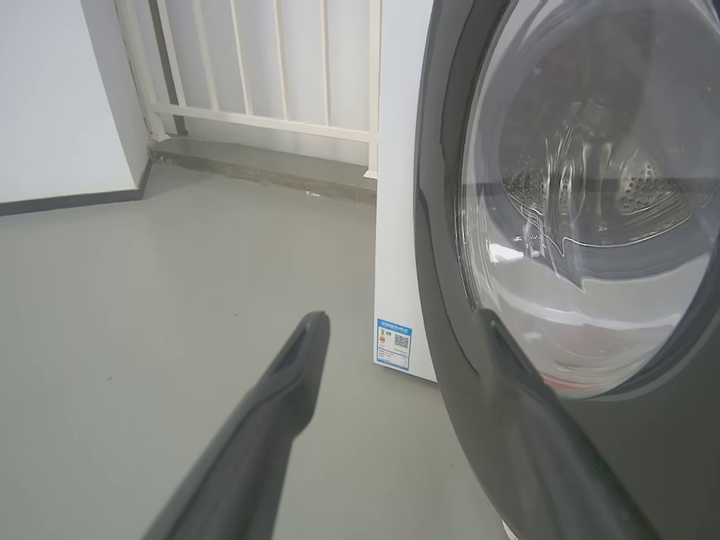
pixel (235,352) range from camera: 33 in
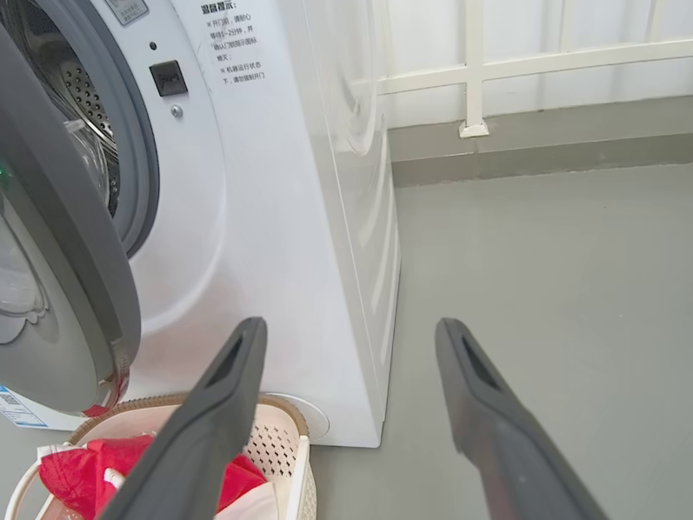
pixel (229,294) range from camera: 16 in
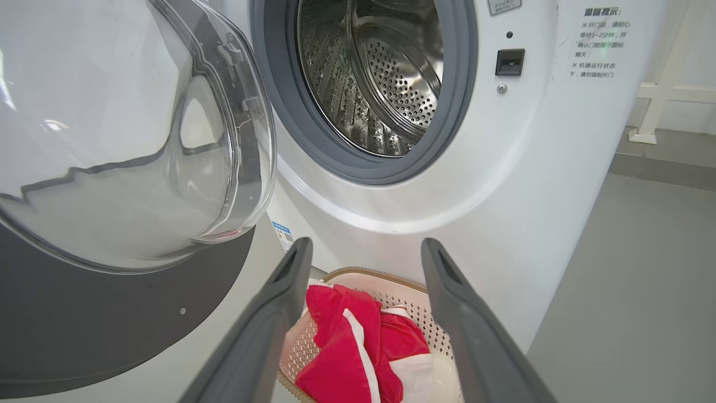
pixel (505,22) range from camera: 9 in
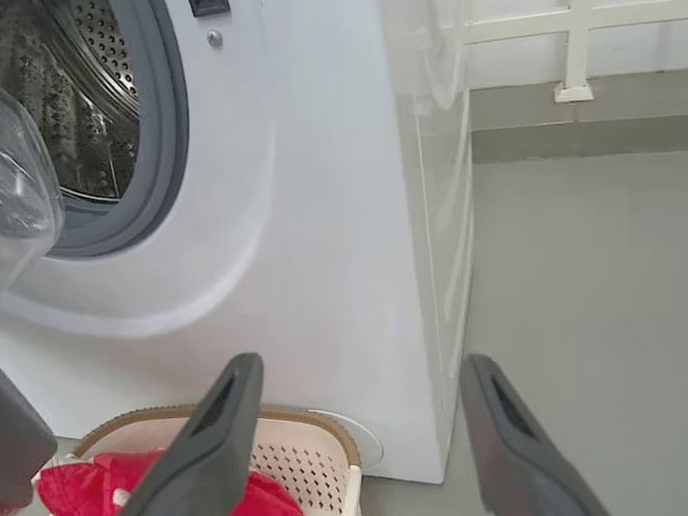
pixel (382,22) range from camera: 10 in
